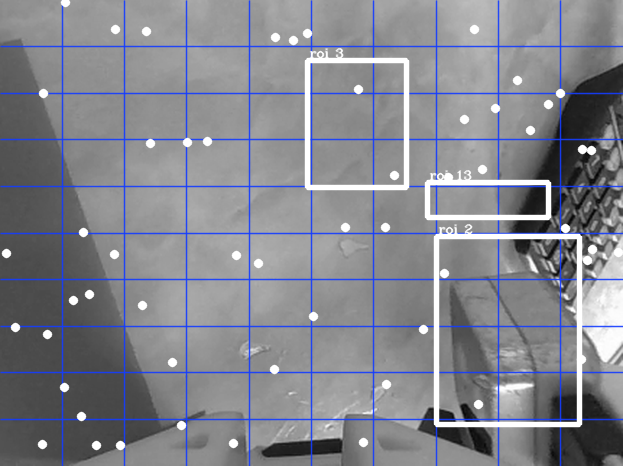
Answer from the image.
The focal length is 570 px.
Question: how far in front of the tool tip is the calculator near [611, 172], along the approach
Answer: 239 mm.

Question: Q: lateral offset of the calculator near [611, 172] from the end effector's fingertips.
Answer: Right 182 mm.

